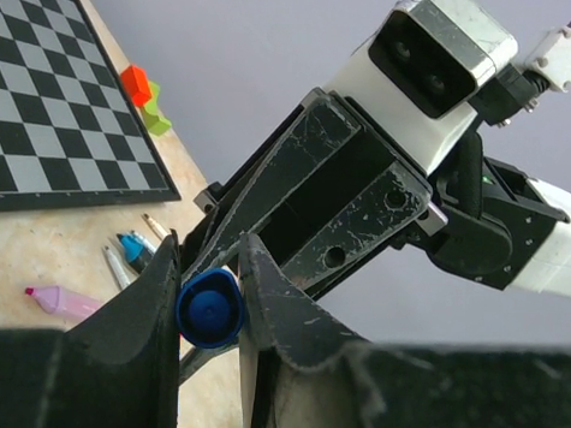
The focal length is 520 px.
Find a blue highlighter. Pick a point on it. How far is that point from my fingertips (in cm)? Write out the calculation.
Where the fingertips would meet: pixel (214, 245), depth ≈ 14.9 cm
Blue highlighter: pixel (210, 301), depth ≈ 11.2 cm
Forward = object depth − fingertip depth = 11.2 − 14.9 = -3.7 cm
Right of the fingertips ≈ -0.1 cm
Down from the fingertips ≈ 0.7 cm
Straight-line distance = √(forward² + right² + down²) = √((-3.7)² + (-0.1)² + 0.7²) = 3.8 cm
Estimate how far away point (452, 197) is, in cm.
28.8
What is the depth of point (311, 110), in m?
0.210
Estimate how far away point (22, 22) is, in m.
0.553
